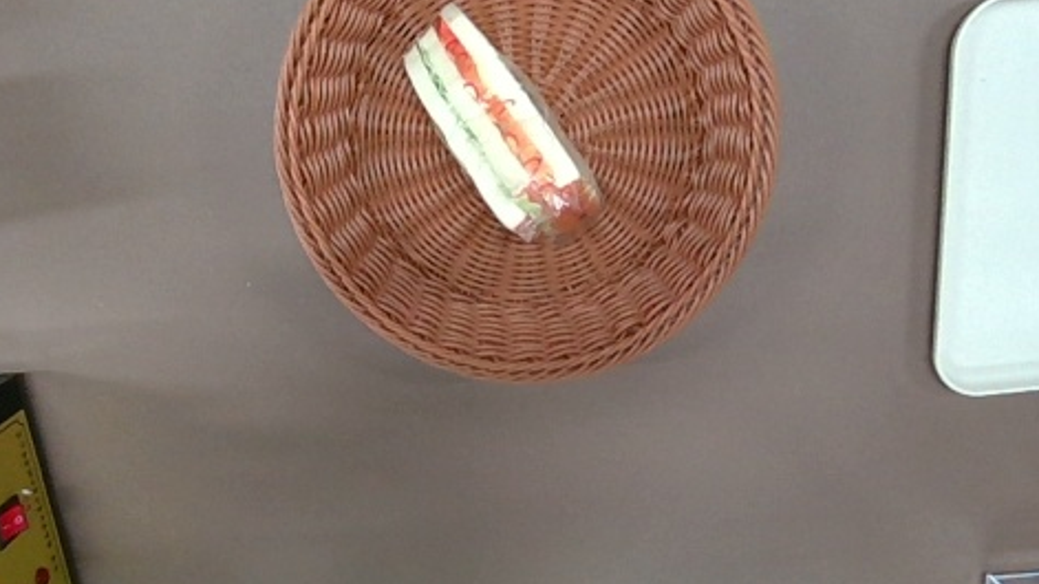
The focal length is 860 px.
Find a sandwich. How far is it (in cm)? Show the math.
Location: (499, 120)
Endpoints: (451, 154), (536, 95)
Apparent size = √((536 - 451)² + (154 - 95)²) = 103 px
Real size ≈ 5.5 cm
Distance = focal length · real size / apparent size = 860 · 5.5 / 103 = 45.9 cm
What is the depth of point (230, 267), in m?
0.576
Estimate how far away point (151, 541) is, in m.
0.641
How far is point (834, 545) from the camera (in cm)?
64.5
